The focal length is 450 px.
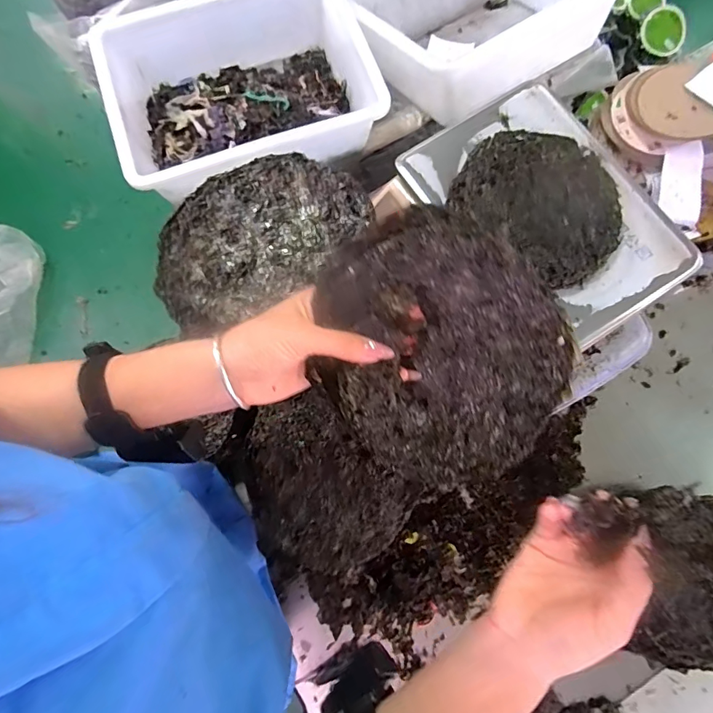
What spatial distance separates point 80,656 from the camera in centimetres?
19.7

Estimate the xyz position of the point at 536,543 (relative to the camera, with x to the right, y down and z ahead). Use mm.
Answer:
(135, 141, 336)

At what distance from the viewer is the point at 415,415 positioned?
1.150 ft

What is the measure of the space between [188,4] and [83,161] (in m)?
1.17

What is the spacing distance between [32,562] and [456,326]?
0.29 m

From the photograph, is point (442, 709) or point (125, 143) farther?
point (125, 143)

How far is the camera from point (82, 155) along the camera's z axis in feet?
5.02

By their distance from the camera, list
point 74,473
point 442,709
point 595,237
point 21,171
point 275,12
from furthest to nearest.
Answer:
point 21,171, point 275,12, point 595,237, point 442,709, point 74,473

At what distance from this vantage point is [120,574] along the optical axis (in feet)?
0.75

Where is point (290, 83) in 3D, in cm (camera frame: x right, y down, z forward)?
(-10.3, -42.2, 69.5)

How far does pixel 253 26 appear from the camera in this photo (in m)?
0.66

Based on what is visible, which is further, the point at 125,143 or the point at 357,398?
the point at 125,143

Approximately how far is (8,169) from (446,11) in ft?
5.19

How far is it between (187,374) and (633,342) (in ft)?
1.97

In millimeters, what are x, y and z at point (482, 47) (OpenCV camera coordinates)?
(166, -405, 590)

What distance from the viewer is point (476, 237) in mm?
314

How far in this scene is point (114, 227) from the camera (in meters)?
1.52

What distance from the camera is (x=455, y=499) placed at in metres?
0.74

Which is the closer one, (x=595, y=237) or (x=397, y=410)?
(x=397, y=410)

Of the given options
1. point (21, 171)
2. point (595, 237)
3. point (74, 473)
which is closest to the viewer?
point (74, 473)

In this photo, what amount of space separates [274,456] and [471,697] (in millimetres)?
265

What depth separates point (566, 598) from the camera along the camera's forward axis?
30.7 cm

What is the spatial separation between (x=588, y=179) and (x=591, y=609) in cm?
46.1
